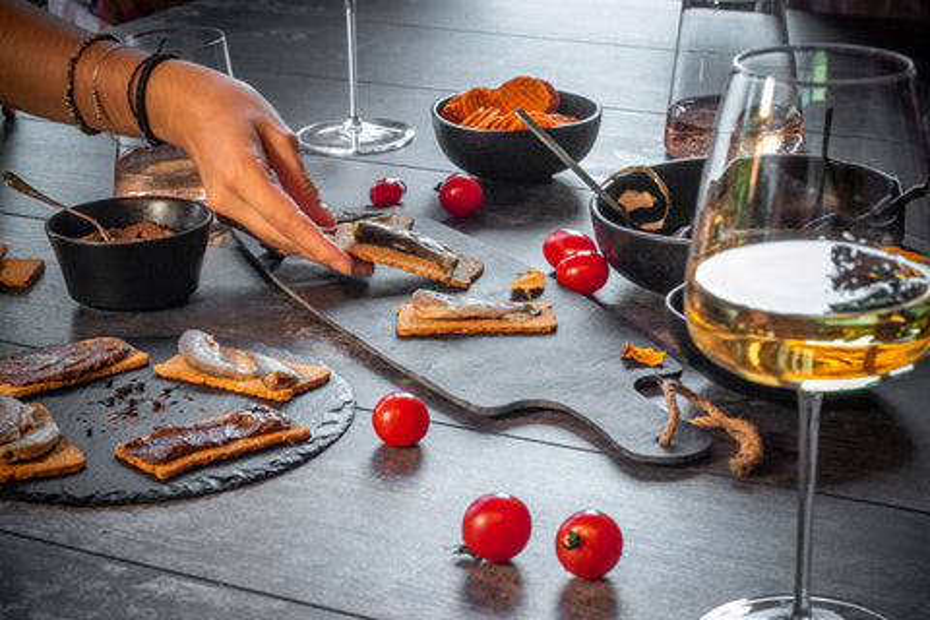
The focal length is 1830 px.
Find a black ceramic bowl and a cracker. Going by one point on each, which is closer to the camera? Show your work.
Black ceramic bowl: at (518, 144), depth ≈ 121.3 cm
Cracker: at (212, 452), depth ≈ 88.9 cm
Compare the depths: 88.9 < 121.3
Closer to the camera: cracker
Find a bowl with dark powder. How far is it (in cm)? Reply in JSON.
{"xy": [132, 250], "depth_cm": 102.5}
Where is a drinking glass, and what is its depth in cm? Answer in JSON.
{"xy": [167, 157], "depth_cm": 114.1}
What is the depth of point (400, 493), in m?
0.87
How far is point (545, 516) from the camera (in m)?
0.85
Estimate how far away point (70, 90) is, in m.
1.17
